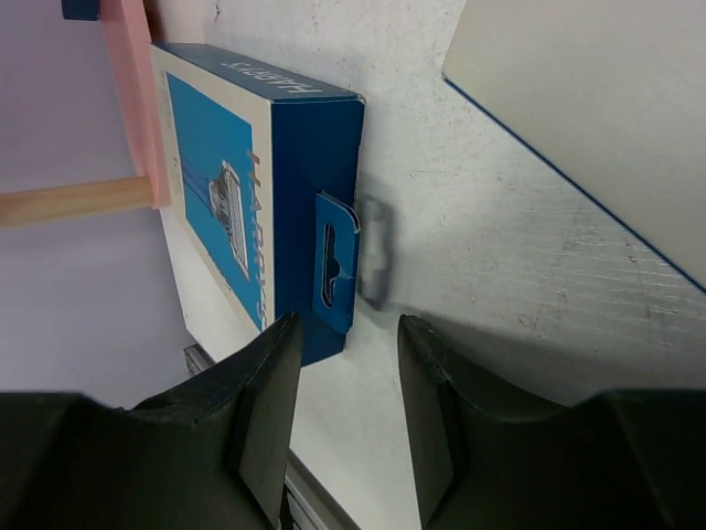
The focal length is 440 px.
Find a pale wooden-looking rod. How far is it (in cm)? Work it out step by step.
Location: (124, 193)
Opposite edges: (72, 186), (76, 215)
Apparent span = √((76 - 72)² + (215 - 186)²) = 29 px
Physical span ≈ 2.7 cm
Depth = focal length × physical span / apparent span = 440 × 2.7 / 29 = 41.0 cm
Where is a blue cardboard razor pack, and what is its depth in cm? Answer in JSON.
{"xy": [263, 138], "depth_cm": 14.1}
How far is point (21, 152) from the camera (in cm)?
55.1
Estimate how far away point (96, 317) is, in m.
0.61
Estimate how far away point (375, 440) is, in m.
0.20
